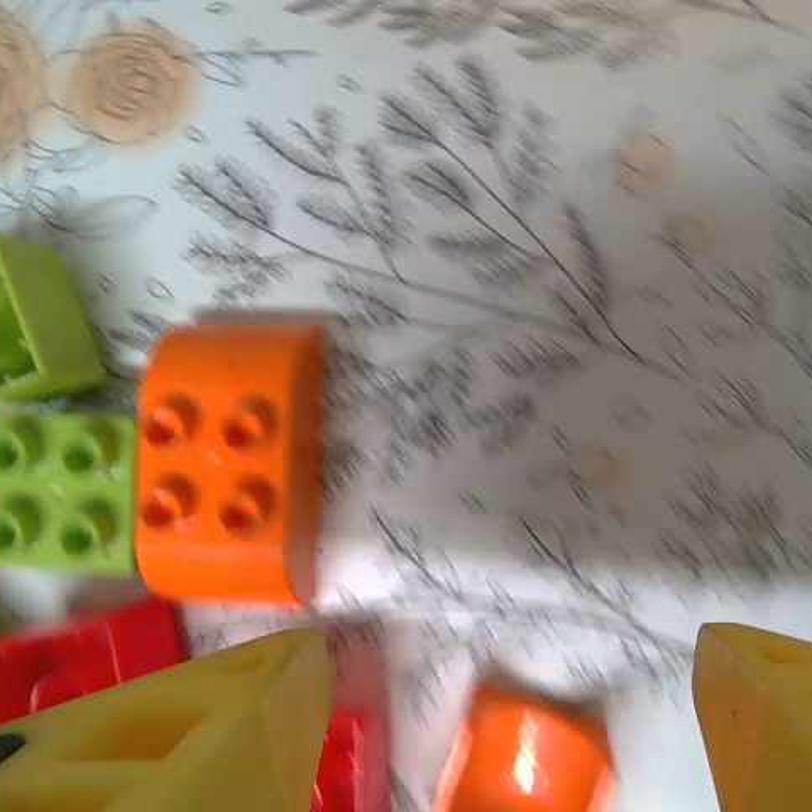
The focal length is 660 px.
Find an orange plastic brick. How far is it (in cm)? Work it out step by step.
Pixel: (230, 499)
Edge pixels: (226, 599), (233, 325)
Span in the image = sqrt((233 - 226)^2 + (599 - 325)^2) = 274 px
True span ≈ 5.7 cm
Distance from the camera = focal length * true span / span in the image = 660 * 5.7 / 274 = 13.7 cm
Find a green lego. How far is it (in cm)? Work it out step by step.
Pixel: (61, 469)
Edge pixels: (57, 567), (60, 415)
Span in the image = sqrt((60 - 57)^2 + (567 - 415)^2) = 152 px
True span ≈ 3.1 cm
Distance from the camera = focal length * true span / span in the image = 660 * 3.1 / 152 = 13.5 cm
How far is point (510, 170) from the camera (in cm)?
14.7
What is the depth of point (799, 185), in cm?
14.3
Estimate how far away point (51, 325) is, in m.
0.14
